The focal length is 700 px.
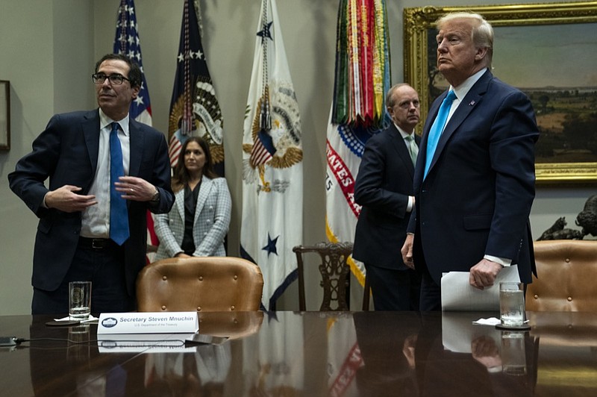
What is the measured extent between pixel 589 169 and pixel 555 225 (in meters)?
0.71

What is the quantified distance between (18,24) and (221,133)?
1.59 m

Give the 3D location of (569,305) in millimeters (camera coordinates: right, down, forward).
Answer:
(882, 348, 2279)

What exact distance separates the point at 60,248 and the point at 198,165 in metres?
2.10

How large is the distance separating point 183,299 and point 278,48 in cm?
314

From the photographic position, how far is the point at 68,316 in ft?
6.98

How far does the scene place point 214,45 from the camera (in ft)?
18.0

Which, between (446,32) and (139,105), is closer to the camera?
(446,32)

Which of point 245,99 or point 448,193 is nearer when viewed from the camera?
point 448,193

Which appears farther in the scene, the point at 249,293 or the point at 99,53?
the point at 99,53

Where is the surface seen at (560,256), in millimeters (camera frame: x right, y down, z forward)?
(873, 193, 2334)

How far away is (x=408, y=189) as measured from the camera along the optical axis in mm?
3701

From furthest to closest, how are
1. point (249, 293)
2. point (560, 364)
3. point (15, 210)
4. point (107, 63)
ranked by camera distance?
point (15, 210) → point (107, 63) → point (249, 293) → point (560, 364)

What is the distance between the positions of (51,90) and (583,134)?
3.83 meters

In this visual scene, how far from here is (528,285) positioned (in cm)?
236

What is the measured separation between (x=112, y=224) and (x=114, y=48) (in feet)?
9.39

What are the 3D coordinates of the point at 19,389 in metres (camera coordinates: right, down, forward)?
(-0.43, 0.29, 1.07)

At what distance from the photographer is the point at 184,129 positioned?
5.01 metres

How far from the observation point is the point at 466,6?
527 cm

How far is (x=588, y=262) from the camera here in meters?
2.30

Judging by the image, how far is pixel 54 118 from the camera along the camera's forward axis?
283cm

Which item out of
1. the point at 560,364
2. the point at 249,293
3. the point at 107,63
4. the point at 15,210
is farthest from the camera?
the point at 15,210

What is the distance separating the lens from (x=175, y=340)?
1505 millimetres
